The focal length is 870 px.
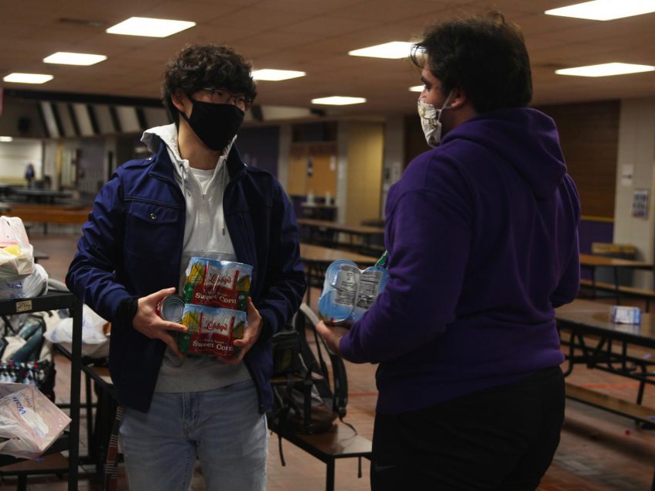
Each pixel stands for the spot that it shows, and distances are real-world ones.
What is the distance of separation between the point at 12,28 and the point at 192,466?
822 cm

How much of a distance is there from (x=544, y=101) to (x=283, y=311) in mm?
12364

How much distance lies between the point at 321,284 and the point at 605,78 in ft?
14.2

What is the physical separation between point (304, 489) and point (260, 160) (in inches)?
755

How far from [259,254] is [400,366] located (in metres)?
0.60

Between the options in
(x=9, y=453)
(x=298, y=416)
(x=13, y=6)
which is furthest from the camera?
(x=13, y=6)

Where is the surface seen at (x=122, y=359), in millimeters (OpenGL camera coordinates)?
(-474, -265, -2005)

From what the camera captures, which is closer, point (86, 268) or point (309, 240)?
point (86, 268)

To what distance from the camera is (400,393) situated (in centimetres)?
164

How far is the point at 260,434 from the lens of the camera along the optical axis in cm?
207

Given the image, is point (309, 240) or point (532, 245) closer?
point (532, 245)

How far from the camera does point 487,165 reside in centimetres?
160

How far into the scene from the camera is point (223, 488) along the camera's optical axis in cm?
203

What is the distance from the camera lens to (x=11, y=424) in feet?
9.02

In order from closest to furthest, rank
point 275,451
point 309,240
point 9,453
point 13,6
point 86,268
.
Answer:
point 86,268
point 9,453
point 275,451
point 13,6
point 309,240

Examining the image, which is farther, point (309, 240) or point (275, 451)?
point (309, 240)

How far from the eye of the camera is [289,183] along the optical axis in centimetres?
2155

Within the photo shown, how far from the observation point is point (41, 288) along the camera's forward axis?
113 inches

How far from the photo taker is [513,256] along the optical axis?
5.21 ft

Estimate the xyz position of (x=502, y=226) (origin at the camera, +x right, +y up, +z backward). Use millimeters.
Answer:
(321, 35, -1589)

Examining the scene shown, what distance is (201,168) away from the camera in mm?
2110

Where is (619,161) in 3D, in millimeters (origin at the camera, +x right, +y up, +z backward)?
(4324, 1239, -12838)

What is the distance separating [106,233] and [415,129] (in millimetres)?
15957
